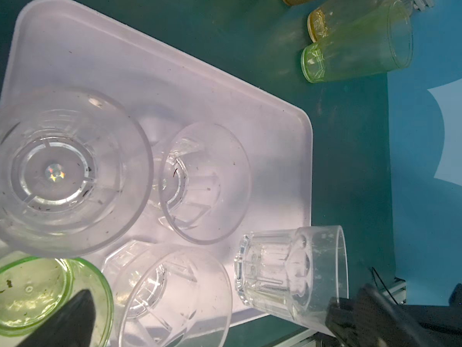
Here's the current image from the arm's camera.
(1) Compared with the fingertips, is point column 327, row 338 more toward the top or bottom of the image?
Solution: bottom
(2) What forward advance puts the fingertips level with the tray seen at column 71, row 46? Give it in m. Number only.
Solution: 0.165
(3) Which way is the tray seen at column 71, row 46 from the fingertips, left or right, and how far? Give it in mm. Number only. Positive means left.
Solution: 123
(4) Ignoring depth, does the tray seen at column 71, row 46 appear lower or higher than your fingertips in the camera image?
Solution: higher
